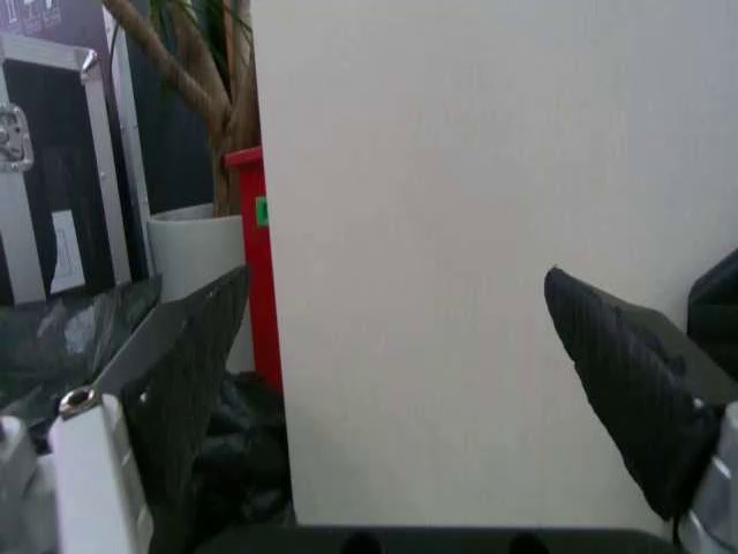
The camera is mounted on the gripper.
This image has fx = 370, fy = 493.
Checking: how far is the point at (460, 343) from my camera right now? Along the camera's viewing axis, the point at (460, 343) is 16.6 inches out.
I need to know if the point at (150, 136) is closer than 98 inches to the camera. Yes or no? Yes.
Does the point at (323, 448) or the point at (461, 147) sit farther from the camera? Between the point at (323, 448) and the point at (461, 147), the object deeper in the scene is the point at (323, 448).
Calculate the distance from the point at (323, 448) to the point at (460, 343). The point at (323, 448) and the point at (460, 343) sit about 9.0 inches from each other.
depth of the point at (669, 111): Measured from the camera, the point at (669, 111) is 12.6 inches away.
